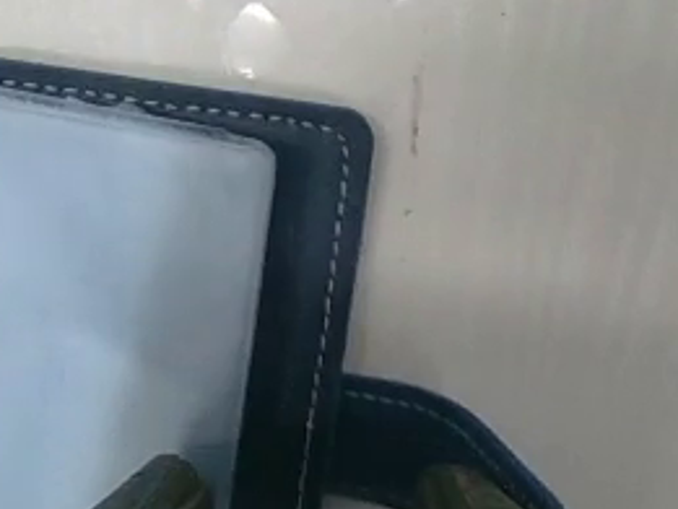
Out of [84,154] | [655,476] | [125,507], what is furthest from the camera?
[655,476]

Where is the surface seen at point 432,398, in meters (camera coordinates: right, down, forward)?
(0.015, 0.023, 0.162)

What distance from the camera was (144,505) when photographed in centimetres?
11.6

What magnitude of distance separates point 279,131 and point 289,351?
0.109ft

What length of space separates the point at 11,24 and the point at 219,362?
5.9cm

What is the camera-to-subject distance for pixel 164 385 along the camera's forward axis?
15.4cm

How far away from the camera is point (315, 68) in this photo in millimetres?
155

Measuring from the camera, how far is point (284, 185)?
15.1 centimetres

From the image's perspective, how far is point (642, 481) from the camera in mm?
170

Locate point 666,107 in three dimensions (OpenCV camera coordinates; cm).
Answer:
(4.9, -2.1, 15.5)

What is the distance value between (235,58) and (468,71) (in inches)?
1.37

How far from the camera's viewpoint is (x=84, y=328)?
6.03 inches

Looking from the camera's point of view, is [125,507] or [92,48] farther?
[92,48]

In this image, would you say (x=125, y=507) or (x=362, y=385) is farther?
(x=362, y=385)

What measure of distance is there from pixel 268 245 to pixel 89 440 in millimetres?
42

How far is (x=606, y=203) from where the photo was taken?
15.9 centimetres

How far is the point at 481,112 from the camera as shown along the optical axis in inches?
6.15

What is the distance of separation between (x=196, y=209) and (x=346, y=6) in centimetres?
3.7

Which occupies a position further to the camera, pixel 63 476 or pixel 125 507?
pixel 63 476

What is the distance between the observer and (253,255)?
5.91 inches

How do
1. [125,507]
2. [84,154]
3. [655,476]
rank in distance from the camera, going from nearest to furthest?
[125,507] → [84,154] → [655,476]

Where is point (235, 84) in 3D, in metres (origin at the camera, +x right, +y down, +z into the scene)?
(-0.016, -0.025, 0.155)
